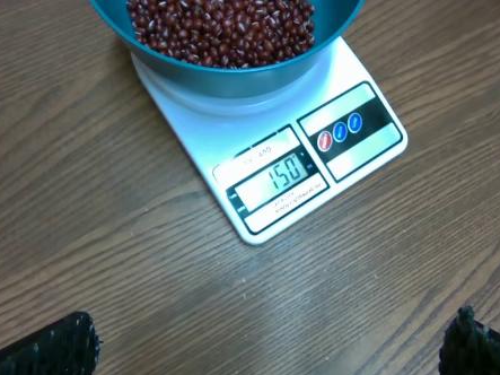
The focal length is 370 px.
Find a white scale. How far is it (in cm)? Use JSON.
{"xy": [283, 146], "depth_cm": 26.8}
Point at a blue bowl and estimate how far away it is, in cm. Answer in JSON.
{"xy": [219, 83], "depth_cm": 20.5}
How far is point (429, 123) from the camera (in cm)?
30.7
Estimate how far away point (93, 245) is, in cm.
25.7
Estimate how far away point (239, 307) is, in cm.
25.8
